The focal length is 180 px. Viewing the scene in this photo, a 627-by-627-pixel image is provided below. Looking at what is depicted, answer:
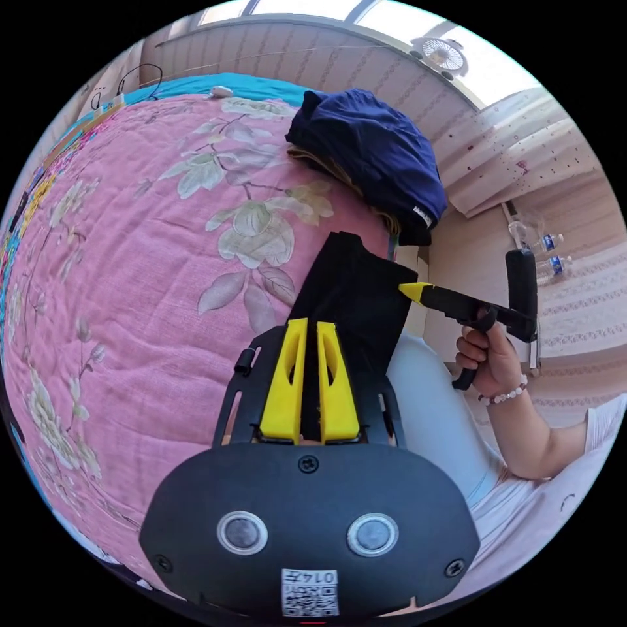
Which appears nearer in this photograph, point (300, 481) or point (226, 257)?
point (300, 481)

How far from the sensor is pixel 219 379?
5.78 inches

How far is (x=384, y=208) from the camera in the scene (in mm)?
192

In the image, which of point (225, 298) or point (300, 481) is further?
point (225, 298)

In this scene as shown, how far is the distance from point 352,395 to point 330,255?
0.512 feet

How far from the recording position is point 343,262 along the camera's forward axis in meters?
0.191

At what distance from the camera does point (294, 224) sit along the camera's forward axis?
19.1 cm

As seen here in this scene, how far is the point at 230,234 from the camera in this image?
0.168 meters

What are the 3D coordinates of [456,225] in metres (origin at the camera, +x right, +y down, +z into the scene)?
(0.982, -0.661, 0.950)

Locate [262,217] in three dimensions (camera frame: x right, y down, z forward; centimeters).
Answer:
(-6.0, -11.4, 18.1)

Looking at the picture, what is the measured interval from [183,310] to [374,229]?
0.824ft

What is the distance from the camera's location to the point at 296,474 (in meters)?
0.043

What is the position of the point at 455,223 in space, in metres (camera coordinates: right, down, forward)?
(0.981, -0.676, 0.959)

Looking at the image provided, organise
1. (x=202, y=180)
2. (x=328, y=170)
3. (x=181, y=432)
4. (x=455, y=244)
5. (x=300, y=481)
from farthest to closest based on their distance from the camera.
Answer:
(x=455, y=244) → (x=328, y=170) → (x=202, y=180) → (x=181, y=432) → (x=300, y=481)

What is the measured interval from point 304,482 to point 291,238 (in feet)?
0.662

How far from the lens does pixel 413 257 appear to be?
41.95 inches

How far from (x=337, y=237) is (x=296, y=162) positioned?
140mm

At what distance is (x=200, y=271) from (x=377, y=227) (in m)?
0.231

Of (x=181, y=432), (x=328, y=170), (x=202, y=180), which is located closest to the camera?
(x=181, y=432)

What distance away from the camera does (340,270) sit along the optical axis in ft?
0.622

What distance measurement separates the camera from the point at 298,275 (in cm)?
18.6

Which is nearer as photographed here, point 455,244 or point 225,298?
point 225,298

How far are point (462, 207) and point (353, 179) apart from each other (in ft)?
3.862
